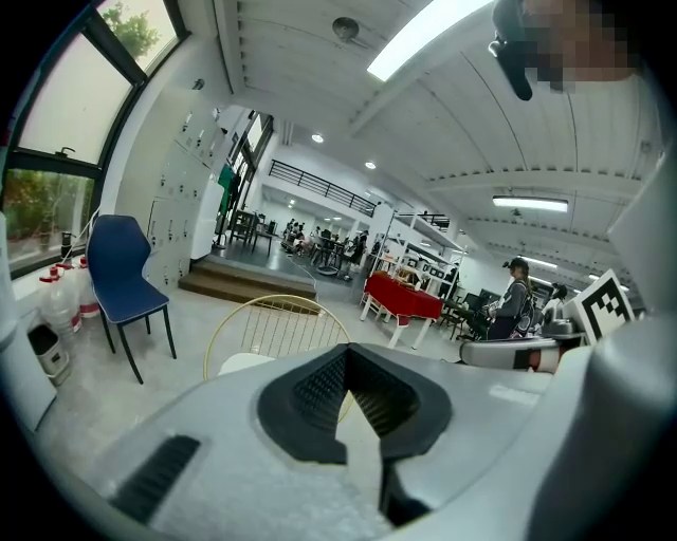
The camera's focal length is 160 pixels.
**Question:** distance from camera to the point at (384, 288)?
A: 4.16 m
B: 2.01 m
**Answer:** B

**Question:** Is the separation between the point at (212, 215) and the camera under 3.5 m?
A: No
B: Yes
**Answer:** B

**Question:** How much distance separates the camera from the point at (207, 204)?
A: 2.19 m
B: 1.56 m
**Answer:** B

**Question:** I'd like the distance from the camera to the point at (225, 224).
A: 2.78 m
B: 1.53 m
C: 5.07 m
**Answer:** A

**Question:** Estimate the distance from the camera to the point at (249, 313).
A: 1.54 m
B: 0.83 m
C: 0.44 m
D: 2.87 m
**Answer:** A

**Question:** Measure how much further back the point at (272, 332) is relative to the point at (255, 346).
A: 0.26 m
B: 0.51 m
**Answer:** A

